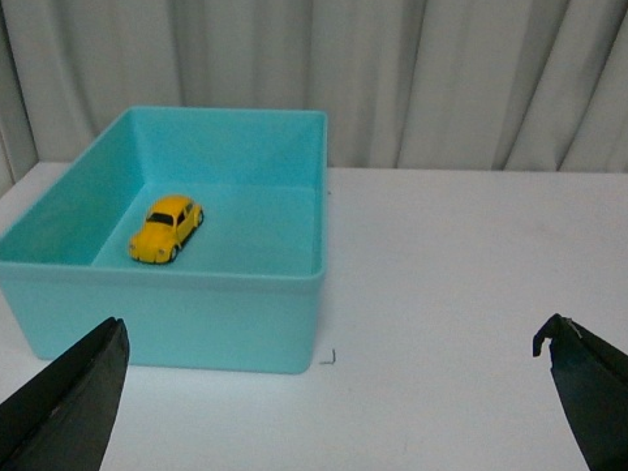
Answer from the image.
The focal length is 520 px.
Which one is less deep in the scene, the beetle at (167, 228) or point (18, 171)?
The beetle at (167, 228).
